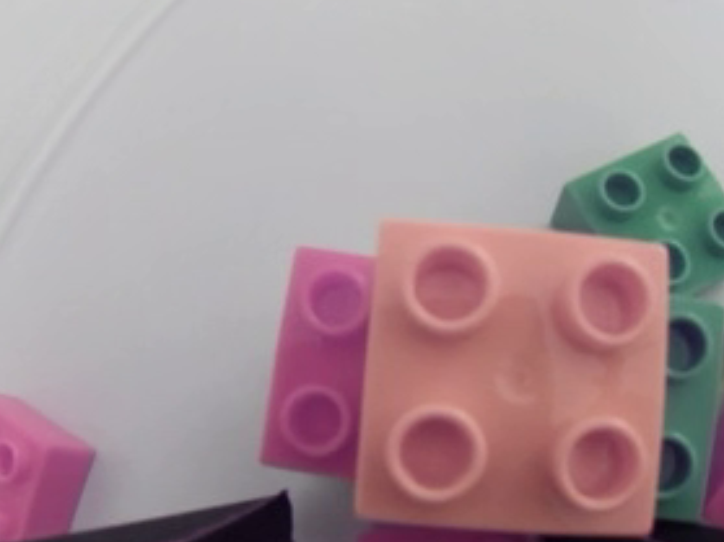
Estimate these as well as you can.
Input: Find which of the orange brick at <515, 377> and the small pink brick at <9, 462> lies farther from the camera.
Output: small pink brick
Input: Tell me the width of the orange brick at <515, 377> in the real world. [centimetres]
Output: 3.1
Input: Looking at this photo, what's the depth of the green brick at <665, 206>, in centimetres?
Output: 10.4
